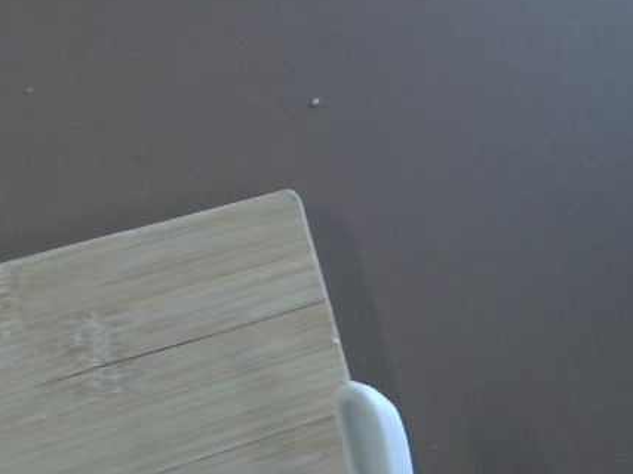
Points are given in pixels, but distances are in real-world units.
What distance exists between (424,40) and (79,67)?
10.9 centimetres

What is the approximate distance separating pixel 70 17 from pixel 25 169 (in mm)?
49

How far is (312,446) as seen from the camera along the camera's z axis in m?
0.188

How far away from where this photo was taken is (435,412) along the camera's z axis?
21.0 cm

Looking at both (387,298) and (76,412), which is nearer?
(76,412)

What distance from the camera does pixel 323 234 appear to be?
21.2 cm

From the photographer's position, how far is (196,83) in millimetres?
214

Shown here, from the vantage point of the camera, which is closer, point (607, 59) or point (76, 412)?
point (76, 412)

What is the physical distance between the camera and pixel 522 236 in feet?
0.718

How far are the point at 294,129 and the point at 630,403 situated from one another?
138mm

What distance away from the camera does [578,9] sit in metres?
0.230

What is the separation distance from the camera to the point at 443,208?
21.7cm

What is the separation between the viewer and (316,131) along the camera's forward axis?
0.216m

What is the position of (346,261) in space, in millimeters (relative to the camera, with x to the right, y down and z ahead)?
(9, 7, 212)

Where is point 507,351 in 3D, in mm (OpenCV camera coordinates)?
(60, 36, 214)

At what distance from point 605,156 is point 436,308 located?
3.08 inches

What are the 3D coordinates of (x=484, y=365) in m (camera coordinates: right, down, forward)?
(0.052, 0.040, 0.213)

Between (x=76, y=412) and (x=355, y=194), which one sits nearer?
(x=76, y=412)

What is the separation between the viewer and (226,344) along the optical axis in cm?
18.9

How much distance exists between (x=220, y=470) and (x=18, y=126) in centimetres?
11.5

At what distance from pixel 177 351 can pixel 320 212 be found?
6.0 cm
